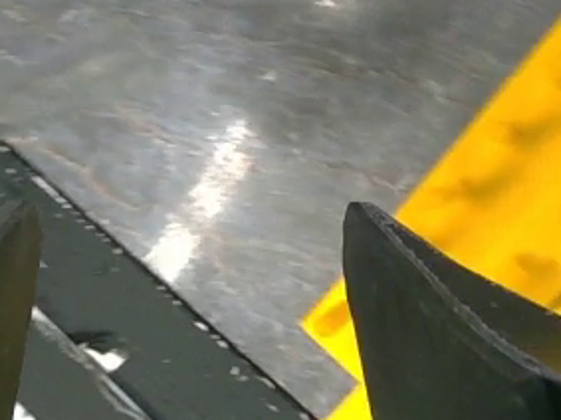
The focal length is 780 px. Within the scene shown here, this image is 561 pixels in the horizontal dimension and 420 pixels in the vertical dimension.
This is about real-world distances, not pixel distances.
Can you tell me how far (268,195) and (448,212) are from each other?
0.299 feet

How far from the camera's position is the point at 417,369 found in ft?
0.352

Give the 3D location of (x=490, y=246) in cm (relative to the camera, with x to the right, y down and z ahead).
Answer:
(7.3, 1.2, 28.6)

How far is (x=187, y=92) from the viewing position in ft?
1.338

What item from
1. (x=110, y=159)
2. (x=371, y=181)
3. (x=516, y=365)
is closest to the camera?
(x=516, y=365)

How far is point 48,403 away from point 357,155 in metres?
0.228

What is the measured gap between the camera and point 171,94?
411 mm

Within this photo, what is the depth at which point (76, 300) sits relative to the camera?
0.438 meters

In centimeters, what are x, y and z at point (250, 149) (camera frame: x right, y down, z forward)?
(-1.6, -3.2, 40.0)

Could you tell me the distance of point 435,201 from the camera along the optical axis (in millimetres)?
360

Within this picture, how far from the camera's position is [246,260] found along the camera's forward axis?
40.6cm

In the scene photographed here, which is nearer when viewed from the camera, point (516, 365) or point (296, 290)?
point (516, 365)

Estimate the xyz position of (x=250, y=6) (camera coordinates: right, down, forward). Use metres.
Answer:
(-0.015, -0.105, 0.393)

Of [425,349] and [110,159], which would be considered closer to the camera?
[425,349]

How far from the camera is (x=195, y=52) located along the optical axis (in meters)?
0.405

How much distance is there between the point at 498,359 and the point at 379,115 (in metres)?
0.304

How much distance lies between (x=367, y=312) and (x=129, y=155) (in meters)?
0.306

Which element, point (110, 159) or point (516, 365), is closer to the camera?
point (516, 365)

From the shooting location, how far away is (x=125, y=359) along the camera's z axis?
16.98 inches

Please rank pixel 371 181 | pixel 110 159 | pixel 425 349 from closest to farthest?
pixel 425 349 → pixel 371 181 → pixel 110 159

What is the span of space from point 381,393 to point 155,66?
0.316 meters

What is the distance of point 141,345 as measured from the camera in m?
0.428

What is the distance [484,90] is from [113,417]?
0.856ft
